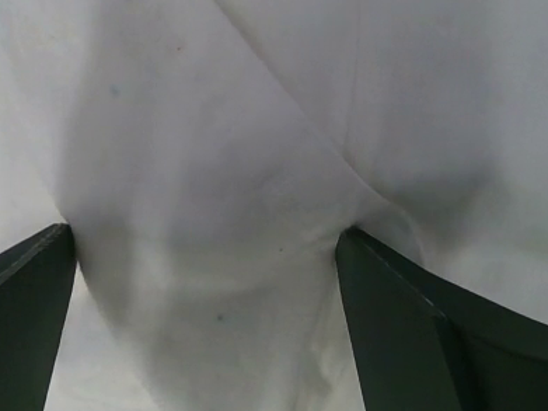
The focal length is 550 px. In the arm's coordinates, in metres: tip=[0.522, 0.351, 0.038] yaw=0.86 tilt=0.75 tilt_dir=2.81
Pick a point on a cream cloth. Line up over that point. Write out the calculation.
Cream cloth: at (212, 143)
Going straight down, the gripper lands at: (203, 236)
Offset right in the image: about 0.004 m
Offset up in the image: about 0.026 m
Image right, in the arm's axes = (cos(yaw), sin(yaw)) = (cos(0.86), sin(0.86)) = (0.652, 0.758)
Image up, in the arm's axes = (-sin(yaw), cos(yaw)) = (-0.758, 0.652)
Move = offset right * image right + offset up * image up = 0.004 * (0.652, 0.758) + 0.026 * (-0.758, 0.652) = (-0.017, 0.020) m
Goal = tip + move = (0.522, 0.351) + (-0.017, 0.020) = (0.505, 0.371) m
Distance to move = sqrt((-0.017)^2 + 0.020^2) = 0.026 m
Lined up already (within 0.02 m)? 0.026 >= 0.02, so no
